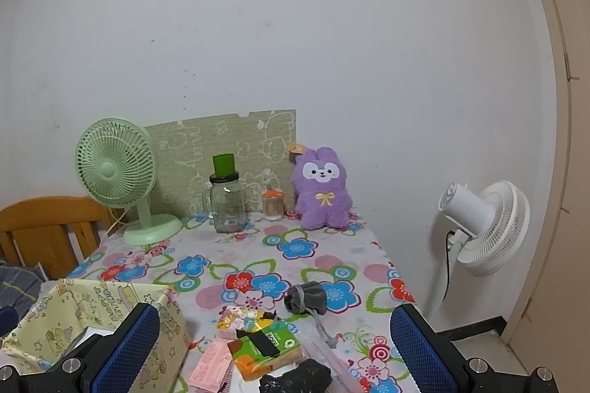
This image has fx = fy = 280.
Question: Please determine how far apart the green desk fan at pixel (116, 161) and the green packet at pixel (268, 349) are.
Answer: Roughly 19.5 in.

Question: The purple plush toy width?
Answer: Just about 4.7 in.

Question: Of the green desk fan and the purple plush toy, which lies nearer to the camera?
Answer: the green desk fan

